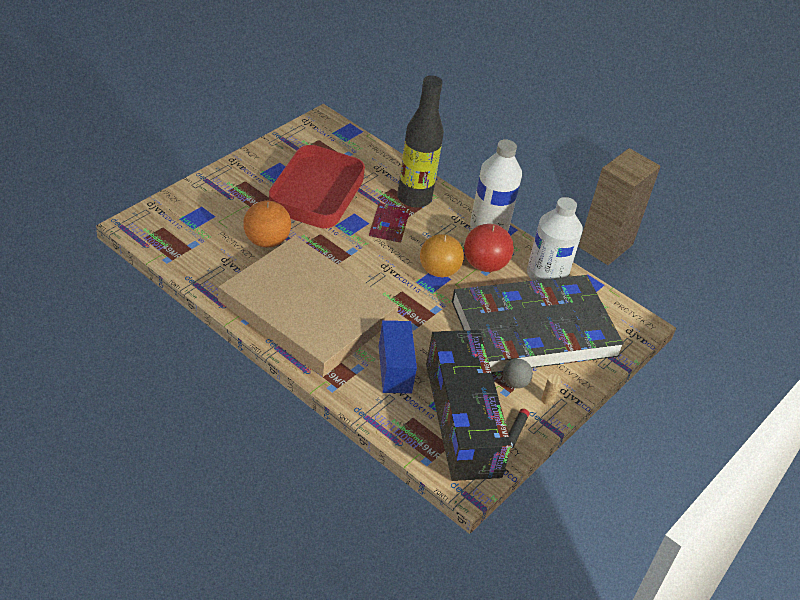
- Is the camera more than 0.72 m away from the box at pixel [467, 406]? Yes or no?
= yes
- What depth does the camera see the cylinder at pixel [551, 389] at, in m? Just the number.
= 1.56
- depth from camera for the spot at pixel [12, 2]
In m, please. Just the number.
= 3.85
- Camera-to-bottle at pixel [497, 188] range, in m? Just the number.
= 1.76
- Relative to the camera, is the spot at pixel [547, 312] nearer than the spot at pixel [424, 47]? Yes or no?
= yes
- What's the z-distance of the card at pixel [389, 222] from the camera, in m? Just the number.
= 1.83
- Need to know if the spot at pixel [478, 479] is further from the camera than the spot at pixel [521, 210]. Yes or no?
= no
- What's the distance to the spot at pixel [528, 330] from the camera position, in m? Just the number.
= 1.65
